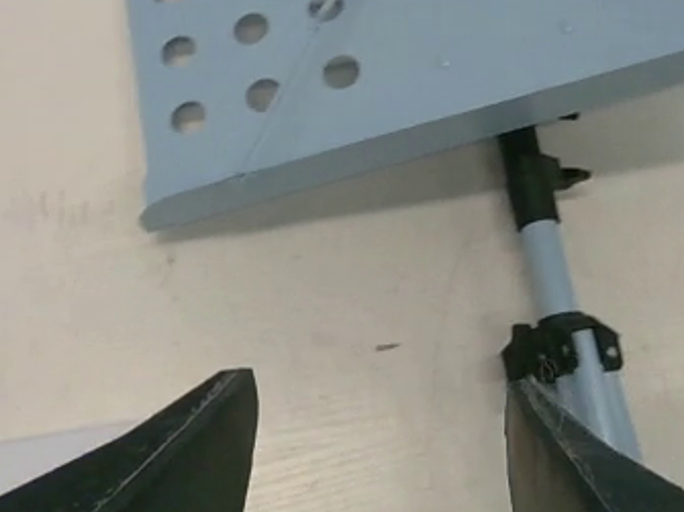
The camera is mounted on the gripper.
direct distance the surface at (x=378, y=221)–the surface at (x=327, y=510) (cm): 16.0
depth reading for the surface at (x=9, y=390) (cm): 40.9
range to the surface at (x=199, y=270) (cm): 43.8
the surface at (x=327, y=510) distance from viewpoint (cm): 39.8
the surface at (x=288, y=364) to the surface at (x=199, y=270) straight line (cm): 7.0
